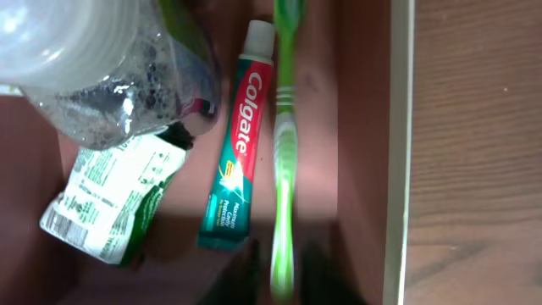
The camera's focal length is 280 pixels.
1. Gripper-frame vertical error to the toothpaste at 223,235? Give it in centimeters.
Down: 5.5 cm
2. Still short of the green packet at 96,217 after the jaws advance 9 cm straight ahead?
No
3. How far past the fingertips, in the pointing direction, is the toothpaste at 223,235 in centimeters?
6.6 cm
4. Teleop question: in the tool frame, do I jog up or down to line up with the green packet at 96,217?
Down
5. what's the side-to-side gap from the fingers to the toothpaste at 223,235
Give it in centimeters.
Left: 3.2 cm
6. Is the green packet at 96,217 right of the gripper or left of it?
Left
